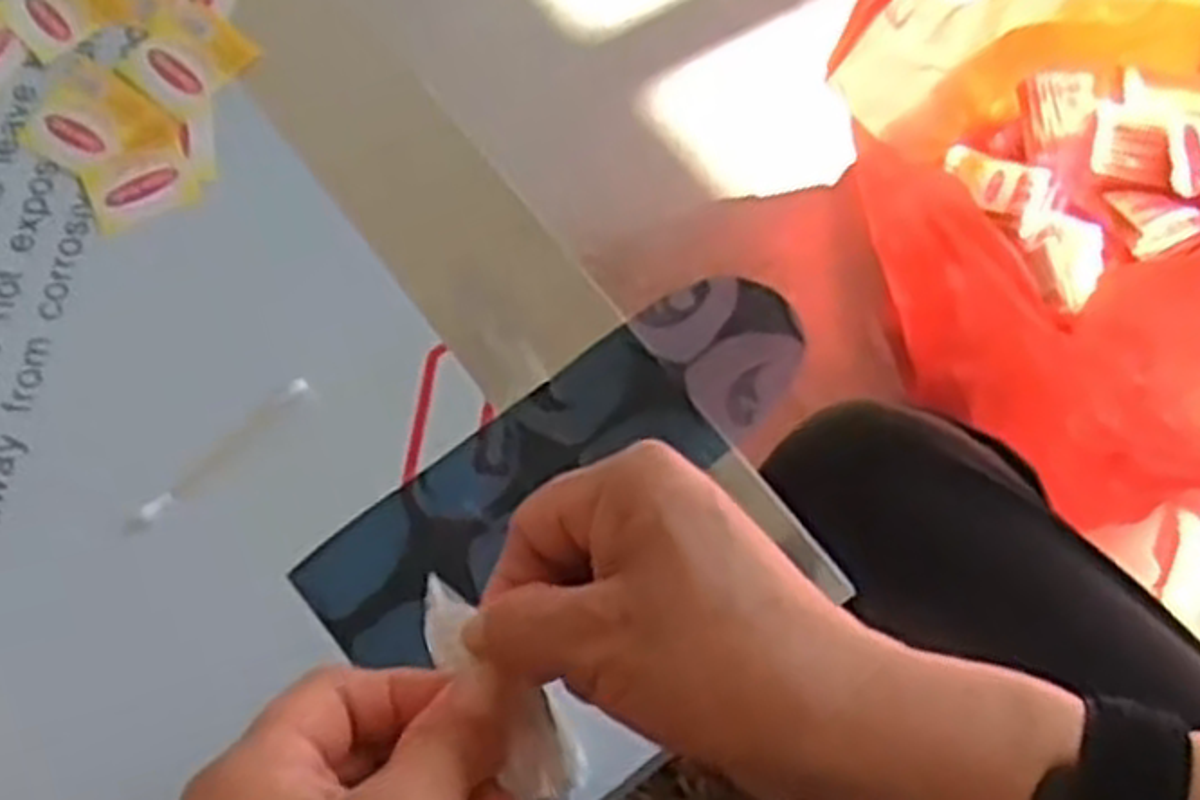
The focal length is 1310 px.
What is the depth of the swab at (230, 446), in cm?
45.9
